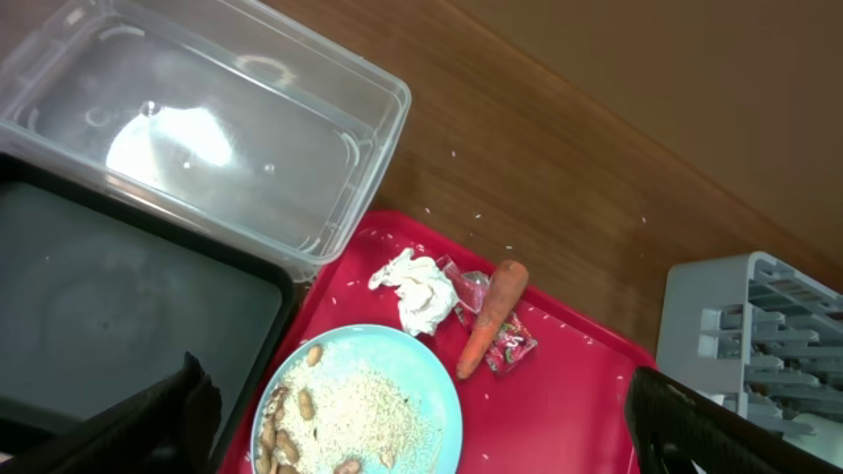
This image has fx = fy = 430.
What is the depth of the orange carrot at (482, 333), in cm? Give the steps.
Actual size ~ 13.0 cm
Endpoints: (460, 379), (518, 262)
Size in pixels = sqrt((518 - 460)**2 + (379 - 262)**2) = 131 px
Depth = focal length * actual size / size in pixels = 430 * 13.0 / 131 = 42.7 cm
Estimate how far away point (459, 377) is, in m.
0.426
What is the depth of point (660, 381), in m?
0.083
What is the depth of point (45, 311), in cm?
33.8
